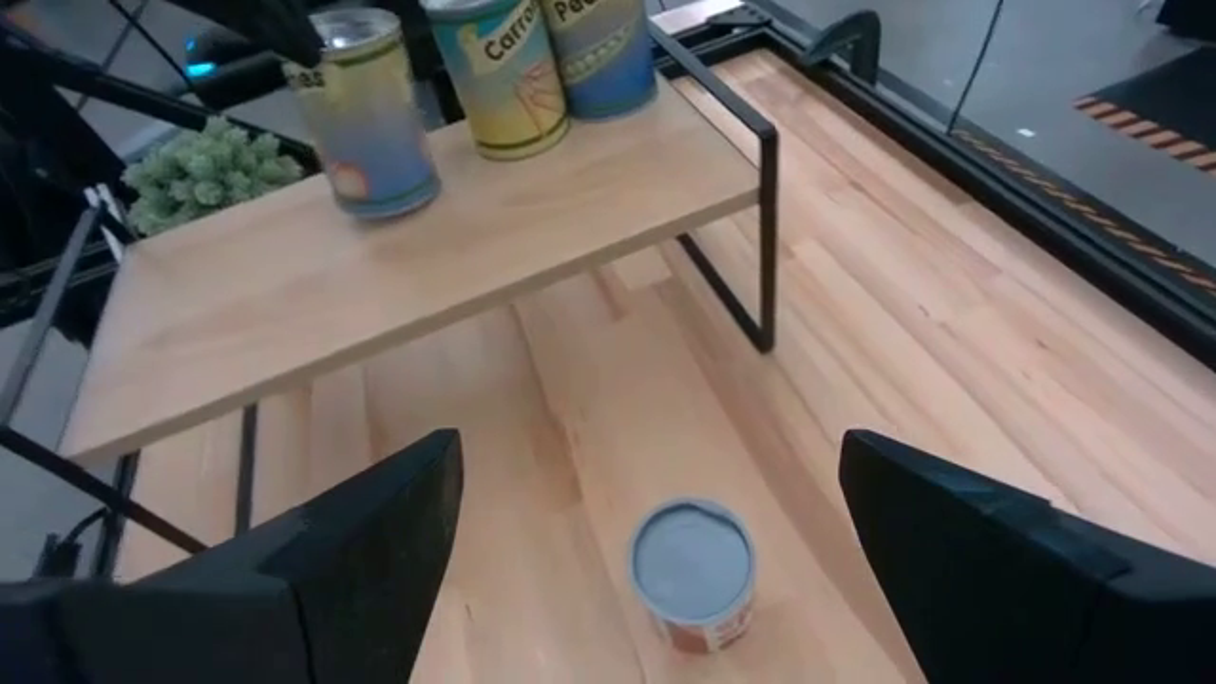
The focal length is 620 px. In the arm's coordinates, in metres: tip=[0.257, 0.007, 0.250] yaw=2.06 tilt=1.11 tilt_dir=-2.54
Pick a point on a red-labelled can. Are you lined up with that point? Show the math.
Red-labelled can: pixel (694, 572)
Going straight down, the gripper lands: below the picture
Offset right in the picture ~ -0.010 m
Offset up in the picture ~ 0.064 m
Picture right, in the arm's axes = (cos(yaw), sin(yaw)) = (cos(2.06), sin(2.06)) = (-0.470, 0.883)
Picture up, in the arm's axes = (-sin(yaw), cos(yaw)) = (-0.883, -0.470)
Move = offset right * picture right + offset up * picture up = -0.010 * (-0.470, 0.883) + 0.064 * (-0.883, -0.470) = (-0.052, -0.039) m
Target = tip + move = (0.257, 0.007) + (-0.052, -0.039) = (0.205, -0.032) m
Distance to move = sqrt((-0.052)**2 + (-0.039)**2) = 0.065 m
Lined up (within 0.02 m)? 0.065 >= 0.02, so no
